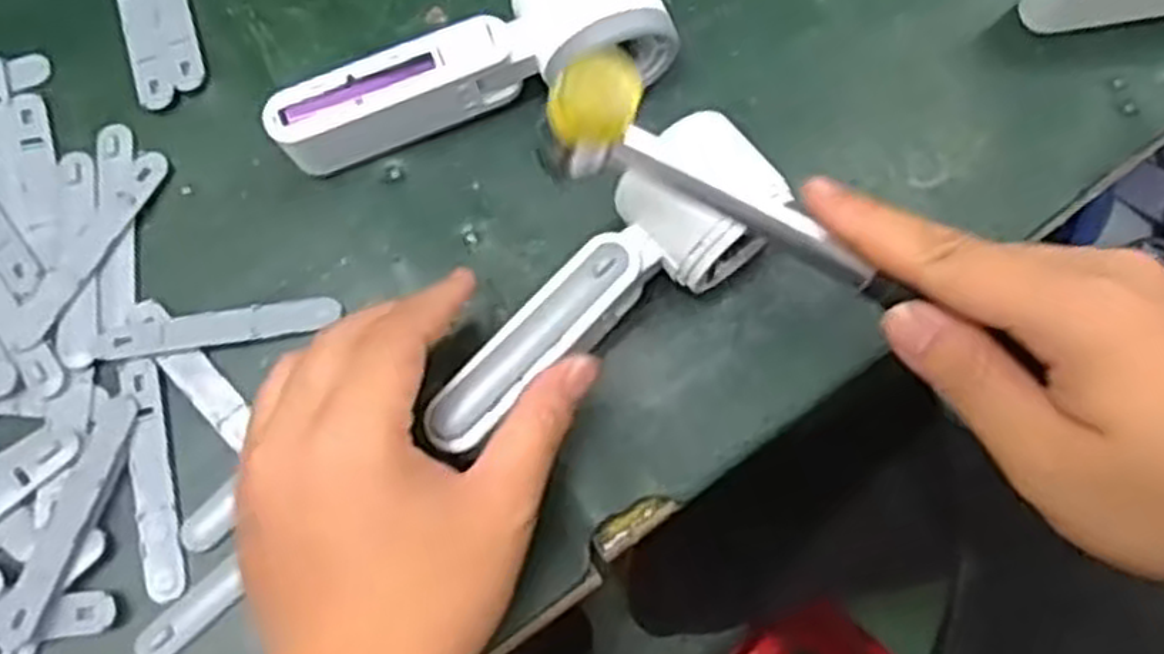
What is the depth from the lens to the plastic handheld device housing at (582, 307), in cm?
39.4
